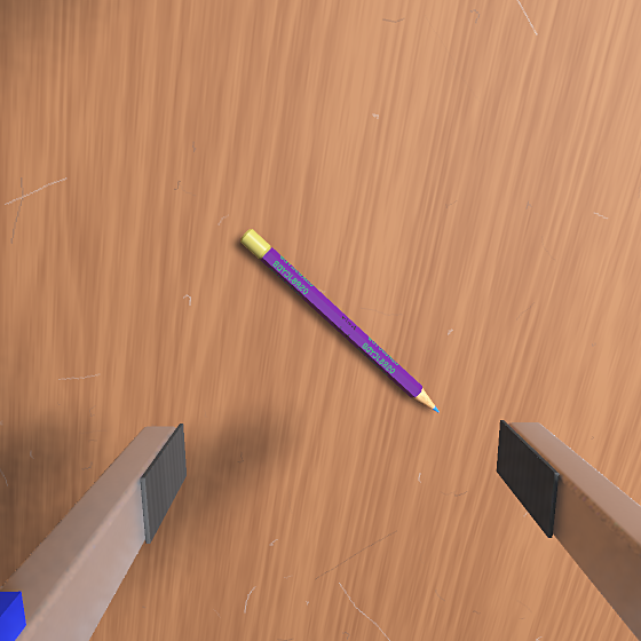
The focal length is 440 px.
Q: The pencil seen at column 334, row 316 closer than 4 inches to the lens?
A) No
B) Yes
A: A)
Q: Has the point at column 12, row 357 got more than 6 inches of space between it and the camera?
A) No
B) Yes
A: B)
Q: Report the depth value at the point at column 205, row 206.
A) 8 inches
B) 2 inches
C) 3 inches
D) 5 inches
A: A)
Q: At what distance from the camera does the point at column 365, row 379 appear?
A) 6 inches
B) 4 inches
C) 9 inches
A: C)
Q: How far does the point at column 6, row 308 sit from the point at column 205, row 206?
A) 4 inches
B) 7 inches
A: A)
